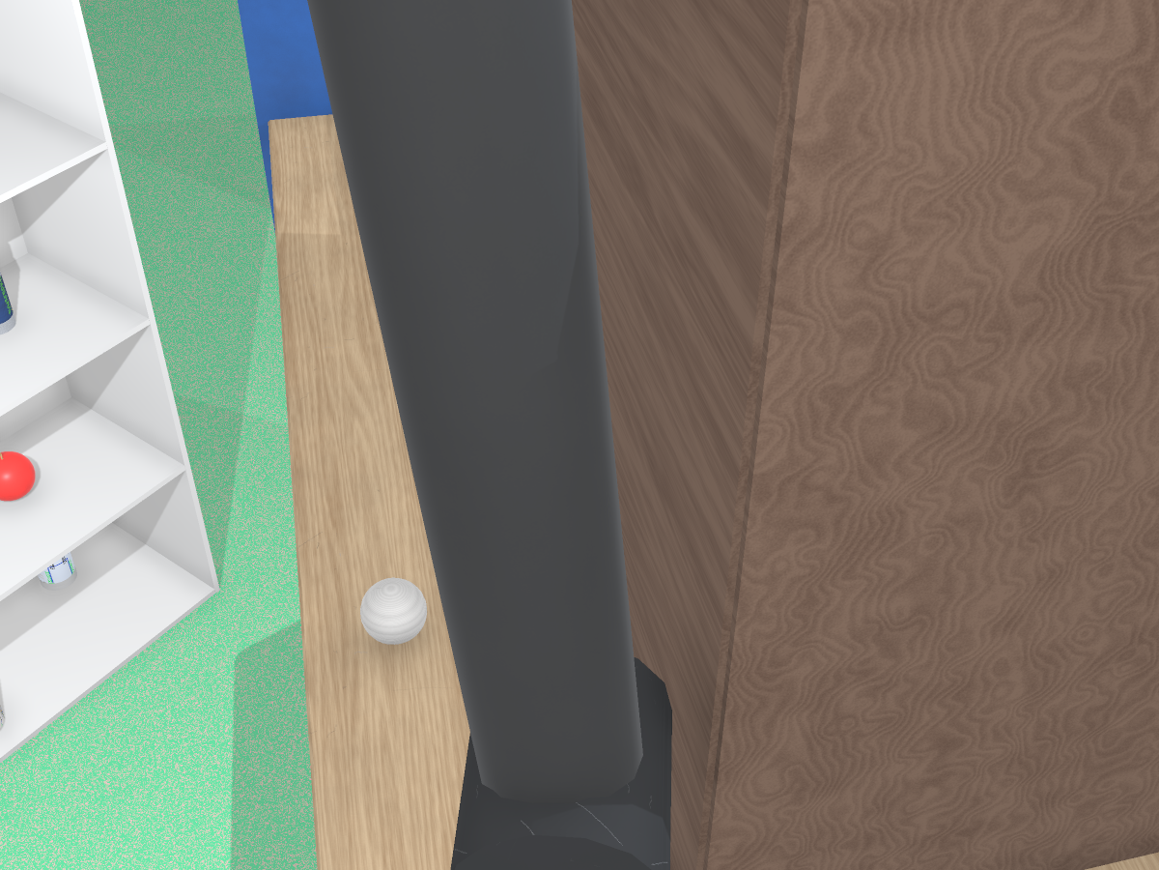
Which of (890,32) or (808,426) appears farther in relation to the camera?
(808,426)

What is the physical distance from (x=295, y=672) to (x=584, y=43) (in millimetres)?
1523

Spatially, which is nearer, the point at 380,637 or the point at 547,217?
the point at 547,217

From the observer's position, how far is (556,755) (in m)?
0.499

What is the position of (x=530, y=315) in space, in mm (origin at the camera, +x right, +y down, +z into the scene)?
(-13, -32, 379)

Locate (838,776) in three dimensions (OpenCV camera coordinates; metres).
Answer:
(0.115, 0.151, 0.627)

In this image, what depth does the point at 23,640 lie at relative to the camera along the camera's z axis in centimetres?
202.5

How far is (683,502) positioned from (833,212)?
181 millimetres

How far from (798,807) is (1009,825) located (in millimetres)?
129

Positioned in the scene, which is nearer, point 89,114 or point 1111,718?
point 1111,718

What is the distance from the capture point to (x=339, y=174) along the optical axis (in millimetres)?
1265

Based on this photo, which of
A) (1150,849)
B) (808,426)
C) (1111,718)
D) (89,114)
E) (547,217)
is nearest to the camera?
(547,217)

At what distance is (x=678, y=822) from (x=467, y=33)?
45.6 cm

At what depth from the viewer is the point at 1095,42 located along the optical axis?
40.6cm

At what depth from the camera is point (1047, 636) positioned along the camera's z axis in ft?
1.955

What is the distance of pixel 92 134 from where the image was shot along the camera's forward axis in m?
1.617

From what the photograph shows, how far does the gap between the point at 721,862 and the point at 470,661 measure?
233 mm

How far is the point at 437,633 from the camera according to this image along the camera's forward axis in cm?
86.5

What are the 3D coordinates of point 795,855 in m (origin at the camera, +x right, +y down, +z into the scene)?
(0.101, 0.196, 0.662)

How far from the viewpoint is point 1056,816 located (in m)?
0.700

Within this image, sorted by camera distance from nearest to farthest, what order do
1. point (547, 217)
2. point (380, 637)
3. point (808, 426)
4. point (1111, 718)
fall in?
point (547, 217) < point (808, 426) < point (1111, 718) < point (380, 637)

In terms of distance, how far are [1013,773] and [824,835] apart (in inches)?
3.69

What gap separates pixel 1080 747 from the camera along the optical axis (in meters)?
0.663
